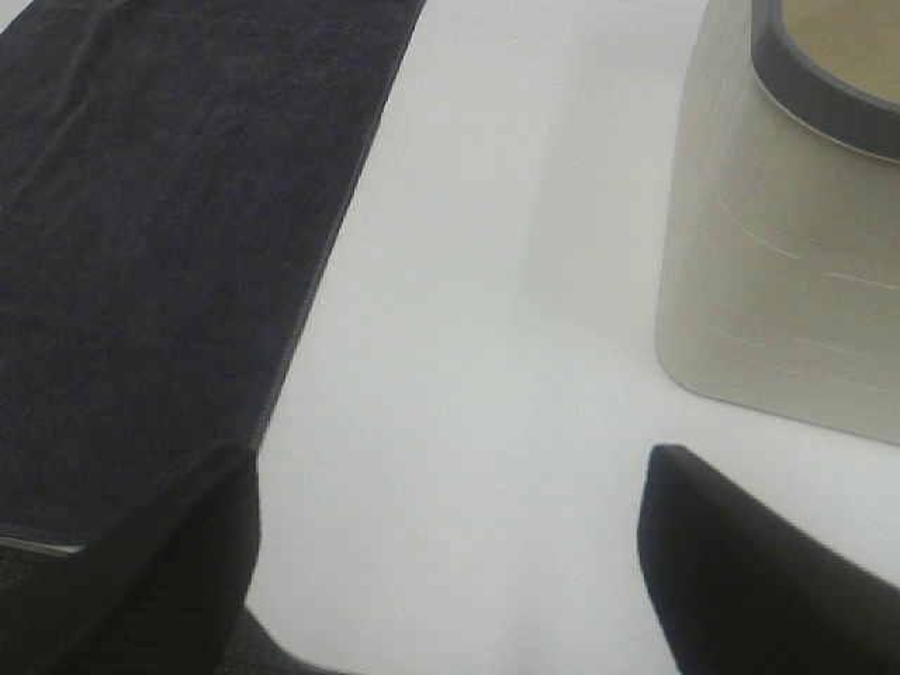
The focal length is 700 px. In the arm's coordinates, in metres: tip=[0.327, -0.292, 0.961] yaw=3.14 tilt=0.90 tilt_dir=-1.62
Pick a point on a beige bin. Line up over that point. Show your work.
Beige bin: pixel (779, 322)
Where the gripper would land: (409, 645)
Offset right in the image ~ 0.162 m
Offset up in the image ~ 0.123 m
Image right, in the arm's axes = (cos(yaw), sin(yaw)) = (cos(3.14), sin(3.14)) = (-1.000, 0.002)
Image up, in the arm's axes = (-sin(yaw), cos(yaw)) = (-0.002, -1.000)
Move = offset right * image right + offset up * image up = 0.162 * (-1.000, 0.002) + 0.123 * (-0.002, -1.000) = (-0.162, -0.123) m
New position = tip + move = (0.327, -0.292) + (-0.162, -0.123) = (0.165, -0.415) m
Length of the move = sqrt((-0.162)**2 + (-0.123)**2) = 0.203 m
Lined up already (within 0.02 m)? 0.203 >= 0.02, so no
